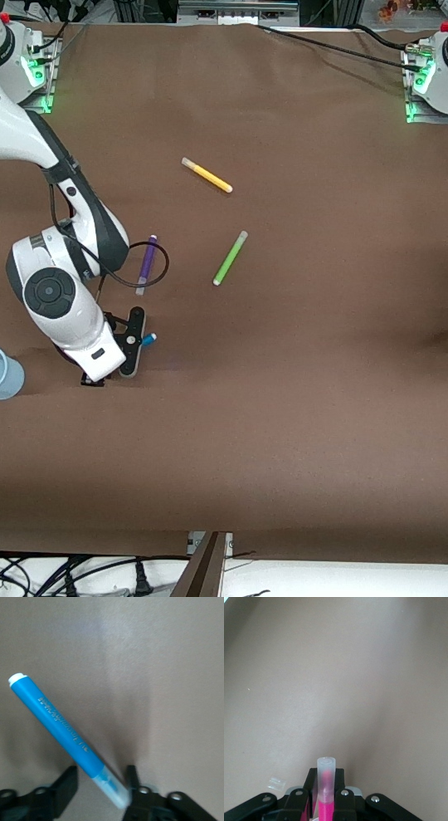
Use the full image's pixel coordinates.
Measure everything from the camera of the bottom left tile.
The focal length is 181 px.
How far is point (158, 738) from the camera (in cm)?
14.8
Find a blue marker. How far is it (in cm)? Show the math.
Pixel: (65, 734)
Endpoints: (63, 747), (78, 733)
Apparent span = sqrt((78 - 63)^2 + (747 - 733)^2) = 21 px
Real span ≈ 1.4 cm
Depth = focal length * real span / apparent span = 181 * 1.4 / 21 = 12.1 cm
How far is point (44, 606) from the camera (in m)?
0.131
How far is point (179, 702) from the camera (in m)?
0.146
